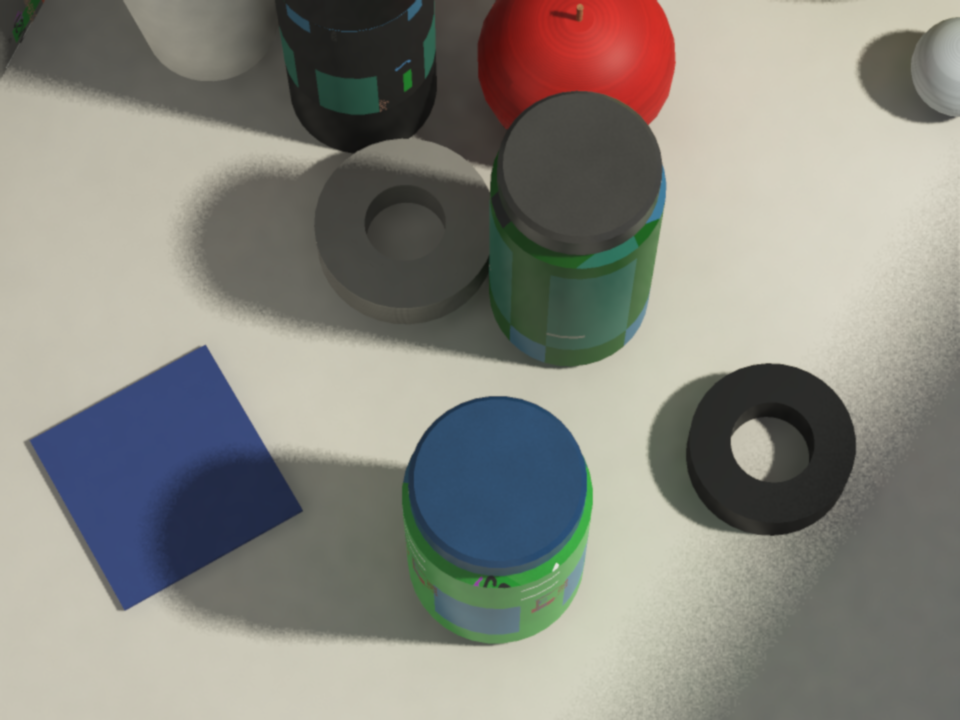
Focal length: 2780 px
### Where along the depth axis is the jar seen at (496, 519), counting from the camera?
The jar seen at (496, 519) sits about 955 millimeters away.

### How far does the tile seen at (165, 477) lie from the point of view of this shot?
The tile seen at (165, 477) sits about 1073 millimeters away.

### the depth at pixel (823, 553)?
Close to 1067 millimeters.

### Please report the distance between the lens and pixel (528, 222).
That's 967 millimeters.

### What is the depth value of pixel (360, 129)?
1096 millimeters.

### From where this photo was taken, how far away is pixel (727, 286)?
1102 millimeters, roughly.

